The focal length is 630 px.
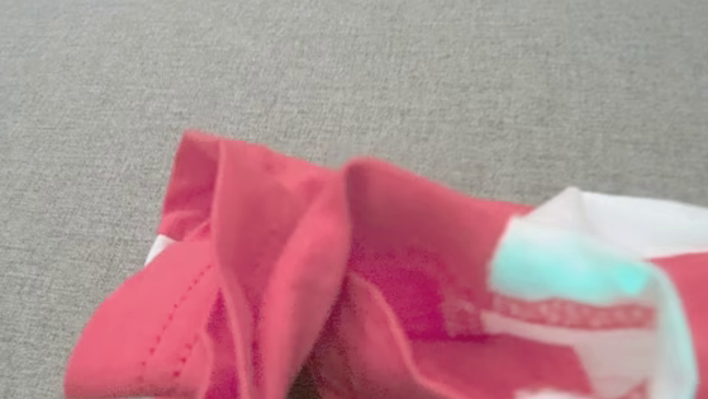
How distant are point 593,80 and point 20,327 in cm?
19.2

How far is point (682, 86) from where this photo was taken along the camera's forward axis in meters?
0.214

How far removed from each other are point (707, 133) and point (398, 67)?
93 millimetres

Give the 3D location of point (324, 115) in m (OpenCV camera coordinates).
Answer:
(-0.010, -0.027, 0.214)

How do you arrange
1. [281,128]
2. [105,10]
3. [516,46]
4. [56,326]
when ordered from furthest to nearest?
[105,10], [516,46], [281,128], [56,326]

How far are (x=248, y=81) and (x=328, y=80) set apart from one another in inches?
1.13

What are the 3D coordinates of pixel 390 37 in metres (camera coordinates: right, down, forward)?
(0.012, -0.057, 0.245)

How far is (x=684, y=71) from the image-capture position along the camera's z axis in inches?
8.65

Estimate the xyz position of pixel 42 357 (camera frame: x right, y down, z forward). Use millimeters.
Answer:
(-88, 44, 162)

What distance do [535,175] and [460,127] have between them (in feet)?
0.093

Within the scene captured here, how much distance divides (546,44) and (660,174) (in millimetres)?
66

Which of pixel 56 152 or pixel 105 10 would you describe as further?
pixel 105 10

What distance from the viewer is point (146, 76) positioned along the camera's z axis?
239mm

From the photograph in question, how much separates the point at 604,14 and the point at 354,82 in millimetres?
91

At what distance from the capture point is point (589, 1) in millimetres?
254

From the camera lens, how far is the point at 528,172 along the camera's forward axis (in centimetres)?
19.2

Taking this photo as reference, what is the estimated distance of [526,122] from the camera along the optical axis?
206mm

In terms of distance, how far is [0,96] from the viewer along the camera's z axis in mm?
242

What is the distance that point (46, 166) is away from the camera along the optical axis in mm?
211

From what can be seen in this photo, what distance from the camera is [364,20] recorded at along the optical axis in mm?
254

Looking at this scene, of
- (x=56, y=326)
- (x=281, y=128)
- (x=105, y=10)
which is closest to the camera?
(x=56, y=326)

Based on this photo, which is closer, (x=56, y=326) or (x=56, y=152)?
(x=56, y=326)
